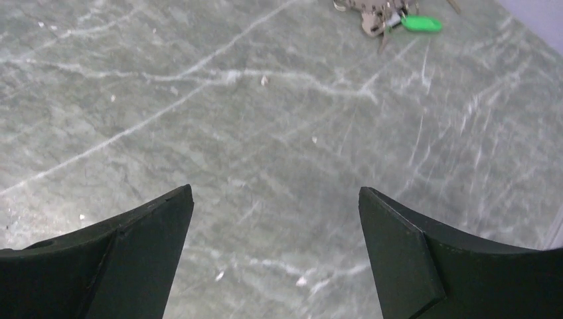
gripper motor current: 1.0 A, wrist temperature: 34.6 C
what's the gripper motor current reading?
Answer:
1.0 A
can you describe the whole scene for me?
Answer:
two dark gripper fingers reach in from the bottom corners over a grey surface with white marble-like veins. near the top edge there's a small cluster of stuff, including a bright green piece and something greyish-brown, partly cut off. the rest of the surface is mostly bare apart from a few tiny specks.
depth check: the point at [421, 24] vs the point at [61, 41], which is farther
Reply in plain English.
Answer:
My answer is the point at [421, 24].
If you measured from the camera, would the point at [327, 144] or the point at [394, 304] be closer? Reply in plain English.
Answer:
The point at [394, 304], by the look of it.
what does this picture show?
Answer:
it's a view past two dark gripper fingers of a grey marble-patterned surface with a few small items at the top edge.
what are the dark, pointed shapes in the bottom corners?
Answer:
those are the gripper's two fingers.
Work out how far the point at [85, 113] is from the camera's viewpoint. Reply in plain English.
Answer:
Looks like 10.1 inches.
